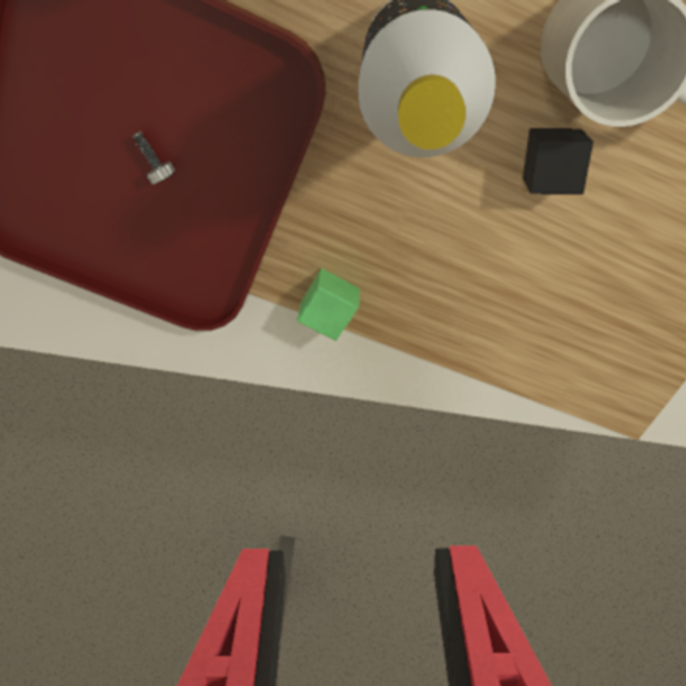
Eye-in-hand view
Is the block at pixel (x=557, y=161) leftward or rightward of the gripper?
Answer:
right
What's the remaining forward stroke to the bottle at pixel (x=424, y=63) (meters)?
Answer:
0.283 meters
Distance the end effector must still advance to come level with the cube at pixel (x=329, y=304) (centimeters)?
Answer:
40.7 centimeters
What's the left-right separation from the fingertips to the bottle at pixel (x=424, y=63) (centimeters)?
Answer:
3.5 centimeters right
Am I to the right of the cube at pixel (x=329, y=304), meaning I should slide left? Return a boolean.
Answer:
true
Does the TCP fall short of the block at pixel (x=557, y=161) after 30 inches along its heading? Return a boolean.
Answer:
false
